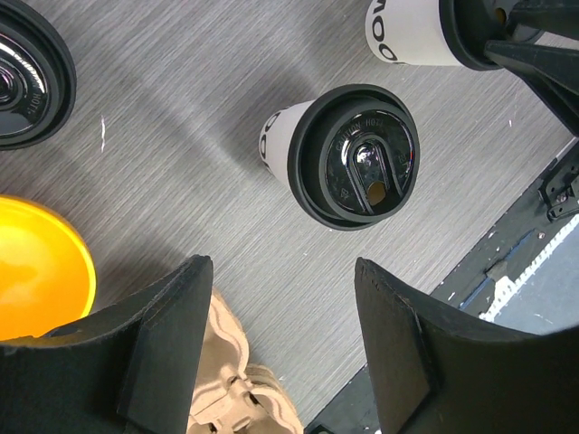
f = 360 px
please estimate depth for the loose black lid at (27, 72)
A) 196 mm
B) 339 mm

A

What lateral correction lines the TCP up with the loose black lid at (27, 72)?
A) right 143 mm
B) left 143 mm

B

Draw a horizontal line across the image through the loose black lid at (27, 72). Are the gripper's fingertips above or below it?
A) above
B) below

B

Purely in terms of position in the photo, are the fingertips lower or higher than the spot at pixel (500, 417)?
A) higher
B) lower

A

